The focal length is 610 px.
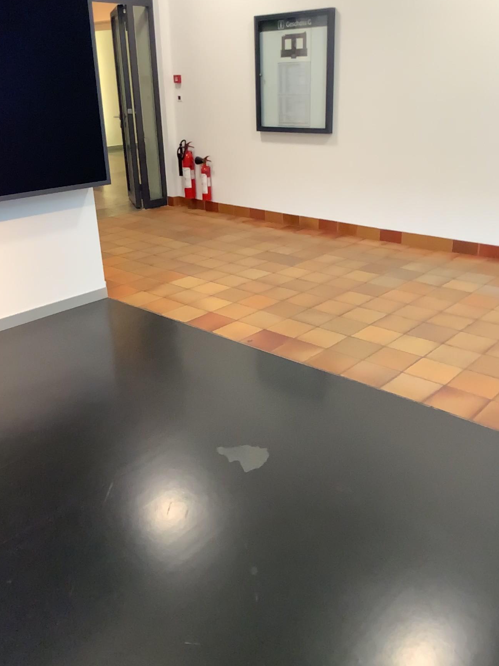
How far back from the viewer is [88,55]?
12.3 feet

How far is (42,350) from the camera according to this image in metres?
3.73

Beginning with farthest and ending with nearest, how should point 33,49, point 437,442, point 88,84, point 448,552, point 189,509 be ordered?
1. point 88,84
2. point 33,49
3. point 437,442
4. point 189,509
5. point 448,552

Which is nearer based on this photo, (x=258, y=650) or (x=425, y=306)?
(x=258, y=650)

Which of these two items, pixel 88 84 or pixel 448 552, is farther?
pixel 88 84

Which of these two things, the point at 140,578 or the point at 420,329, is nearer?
the point at 140,578

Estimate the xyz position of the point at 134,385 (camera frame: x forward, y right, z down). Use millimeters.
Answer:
(3284, -615, 277)

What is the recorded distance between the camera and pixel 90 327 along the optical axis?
159 inches

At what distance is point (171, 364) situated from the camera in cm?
351

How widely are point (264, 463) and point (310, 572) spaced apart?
0.64 meters

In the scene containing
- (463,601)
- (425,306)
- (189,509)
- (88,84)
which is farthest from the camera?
(425,306)

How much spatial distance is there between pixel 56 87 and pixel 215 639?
10.6 ft

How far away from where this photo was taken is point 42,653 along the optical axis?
69.6 inches

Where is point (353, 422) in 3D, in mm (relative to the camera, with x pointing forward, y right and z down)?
(2892, 491, 421)

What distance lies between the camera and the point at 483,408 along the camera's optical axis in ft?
9.75

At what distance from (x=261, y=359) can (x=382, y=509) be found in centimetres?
142

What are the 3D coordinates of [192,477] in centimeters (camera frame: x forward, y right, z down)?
(251, -23, 59)

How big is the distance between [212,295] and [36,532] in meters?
2.58

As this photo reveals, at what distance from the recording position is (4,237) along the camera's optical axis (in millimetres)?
3890

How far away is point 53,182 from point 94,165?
0.34 meters

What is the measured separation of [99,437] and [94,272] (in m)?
2.01

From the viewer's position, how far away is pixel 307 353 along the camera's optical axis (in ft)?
11.9

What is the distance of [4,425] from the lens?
9.59 feet
